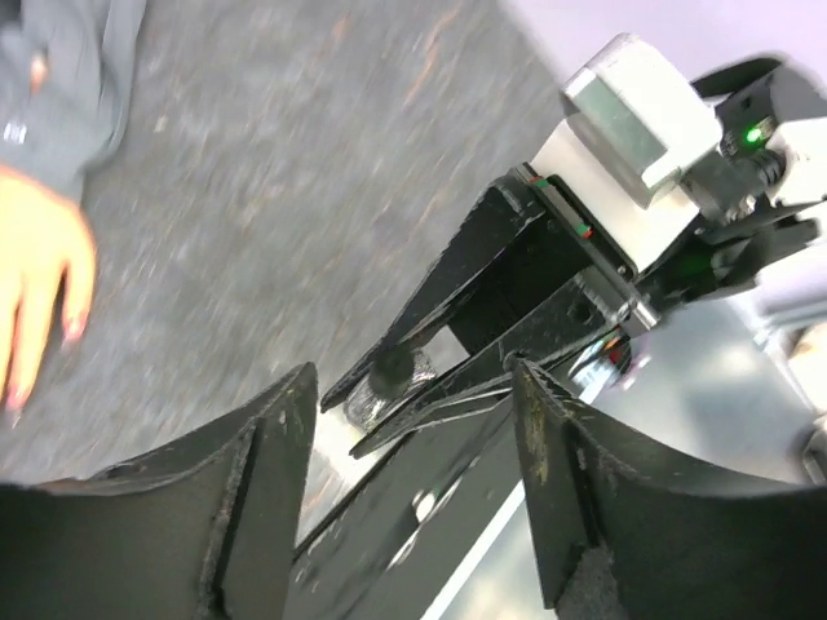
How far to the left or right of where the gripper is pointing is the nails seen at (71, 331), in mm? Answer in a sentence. In the left-right direction, the nails seen at (71, 331) is displaced from the claw by 248mm left.
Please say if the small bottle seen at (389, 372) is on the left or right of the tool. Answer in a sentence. From the hand's current position, the small bottle seen at (389, 372) is to the left.
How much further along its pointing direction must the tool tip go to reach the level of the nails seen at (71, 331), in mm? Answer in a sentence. Only counting the approach direction, the nails seen at (71, 331) is forward of the fingertip plane by 138mm.
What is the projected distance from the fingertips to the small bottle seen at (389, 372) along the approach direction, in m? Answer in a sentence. Only counting the approach direction, the small bottle seen at (389, 372) is forward of the fingertip plane by 0.027m.
